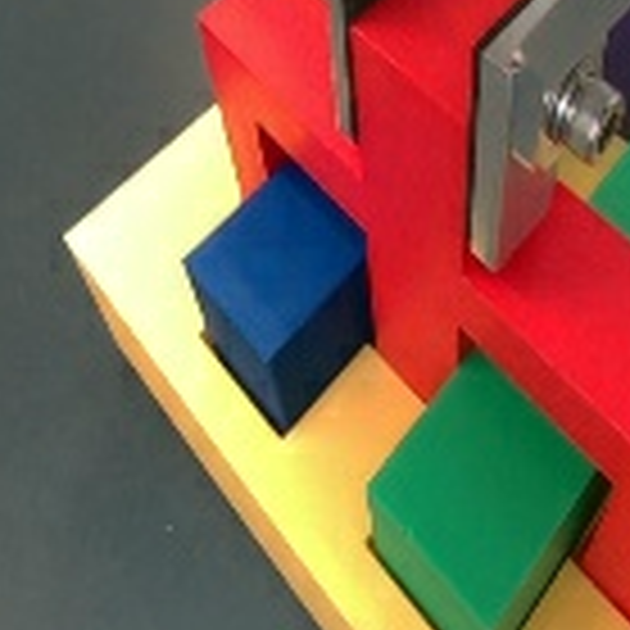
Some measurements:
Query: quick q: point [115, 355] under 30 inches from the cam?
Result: yes
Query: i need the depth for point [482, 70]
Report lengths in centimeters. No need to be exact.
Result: around 11 centimeters
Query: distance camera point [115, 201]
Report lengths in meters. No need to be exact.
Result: around 0.25 meters
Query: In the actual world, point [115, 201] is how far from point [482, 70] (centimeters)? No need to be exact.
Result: around 17 centimeters
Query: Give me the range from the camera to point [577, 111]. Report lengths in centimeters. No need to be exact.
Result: around 11 centimeters
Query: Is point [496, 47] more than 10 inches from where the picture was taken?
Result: no
